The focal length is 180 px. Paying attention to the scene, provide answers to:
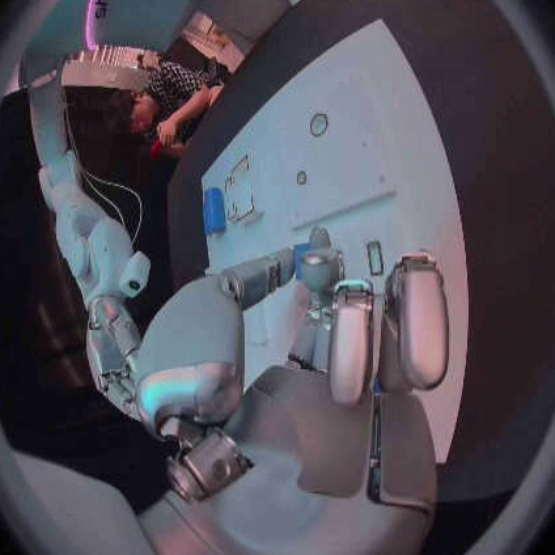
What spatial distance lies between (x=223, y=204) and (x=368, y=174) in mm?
230

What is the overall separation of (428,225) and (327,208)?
9.2 centimetres

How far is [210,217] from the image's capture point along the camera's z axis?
27.2 centimetres

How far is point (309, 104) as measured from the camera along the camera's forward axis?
0.162 meters

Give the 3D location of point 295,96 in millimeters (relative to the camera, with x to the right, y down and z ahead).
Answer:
(22, -182, 176)

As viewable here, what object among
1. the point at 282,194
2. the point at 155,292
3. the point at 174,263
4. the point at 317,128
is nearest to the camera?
the point at 317,128

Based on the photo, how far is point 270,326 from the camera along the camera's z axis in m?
0.234

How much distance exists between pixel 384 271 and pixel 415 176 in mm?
71

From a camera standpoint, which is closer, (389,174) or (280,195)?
(389,174)

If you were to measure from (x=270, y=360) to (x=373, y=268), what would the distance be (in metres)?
0.169

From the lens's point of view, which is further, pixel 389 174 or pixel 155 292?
pixel 155 292

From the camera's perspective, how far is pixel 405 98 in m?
0.100

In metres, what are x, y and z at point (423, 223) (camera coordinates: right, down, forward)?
(0.117, -0.033, 0.111)

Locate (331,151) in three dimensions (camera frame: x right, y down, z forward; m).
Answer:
(0.053, -0.098, 0.151)

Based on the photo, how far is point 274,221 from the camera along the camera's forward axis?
214 mm

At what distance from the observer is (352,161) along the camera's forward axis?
139mm

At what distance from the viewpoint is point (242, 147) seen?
25.3 centimetres

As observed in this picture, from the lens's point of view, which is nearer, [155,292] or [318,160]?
[318,160]

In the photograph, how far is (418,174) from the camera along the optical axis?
108 millimetres

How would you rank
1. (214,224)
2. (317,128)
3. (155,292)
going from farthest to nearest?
(155,292), (214,224), (317,128)

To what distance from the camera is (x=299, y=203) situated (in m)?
0.182

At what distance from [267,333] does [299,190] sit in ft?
0.497
